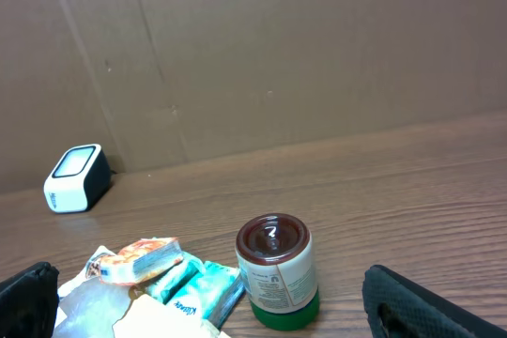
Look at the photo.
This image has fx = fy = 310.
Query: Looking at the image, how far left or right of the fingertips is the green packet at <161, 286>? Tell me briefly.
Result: About 5.7 centimeters to the left, I think.
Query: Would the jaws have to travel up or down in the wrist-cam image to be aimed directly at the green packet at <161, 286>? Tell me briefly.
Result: In the picture, down.
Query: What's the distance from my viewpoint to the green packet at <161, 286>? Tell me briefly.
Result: It's 29.7 centimeters away.
